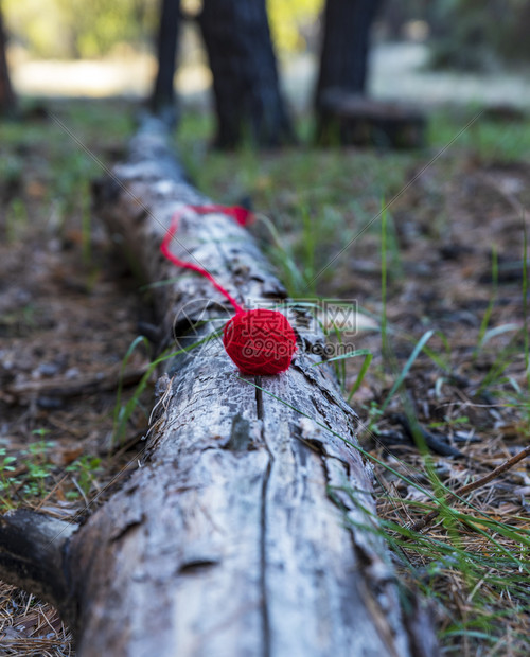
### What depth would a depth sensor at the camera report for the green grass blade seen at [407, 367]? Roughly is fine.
20 inches

